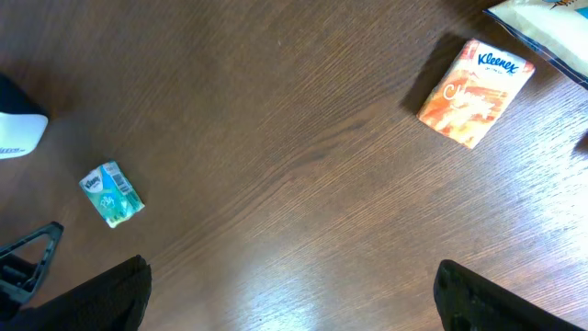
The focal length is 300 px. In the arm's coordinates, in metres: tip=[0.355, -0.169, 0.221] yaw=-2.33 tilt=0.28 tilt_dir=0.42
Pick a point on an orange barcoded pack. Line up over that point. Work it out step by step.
Orange barcoded pack: pixel (487, 77)
Spot straight below the gripper: (351, 130)
Offset right in the picture: about 0.105 m
Offset up in the picture: about 0.056 m
Picture right, in the arm's axes = (cos(yaw), sin(yaw)) = (cos(-2.33), sin(-2.33)) = (-0.688, -0.725)
Picture up, in the arm's axes = (-sin(yaw), cos(yaw)) = (0.725, -0.688)
Move = offset right * picture right + offset up * picture up = 0.105 * (-0.688, -0.725) + 0.056 * (0.725, -0.688) = (-0.032, -0.115) m
Target = tip + move = (0.355, -0.169) + (-0.032, -0.115) = (0.323, -0.284) m
Distance to move = sqrt((-0.032)^2 + (-0.115)^2) = 0.119 m
Lined up already (within 0.02 m)? 0.119 >= 0.02, so no
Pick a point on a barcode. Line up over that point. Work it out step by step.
Barcode: pixel (121, 183)
Spot straight below the gripper: (351, 130)
Offset right in the picture: about -0.292 m
Offset up in the picture: about -0.086 m
Picture right, in the arm's axes = (cos(yaw), sin(yaw)) = (cos(-2.33), sin(-2.33)) = (-0.688, -0.725)
Picture up, in the arm's axes = (-sin(yaw), cos(yaw)) = (0.725, -0.688)
Move = offset right * picture right + offset up * picture up = -0.292 * (-0.688, -0.725) + (-0.086) * (0.725, -0.688) = (0.139, 0.271) m
Target = tip + move = (0.355, -0.169) + (0.139, 0.271) = (0.494, 0.102) m
Distance to move = sqrt(0.139^2 + 0.271^2) = 0.305 m
Lined up already (within 0.02 m)? 0.305 >= 0.02, so no
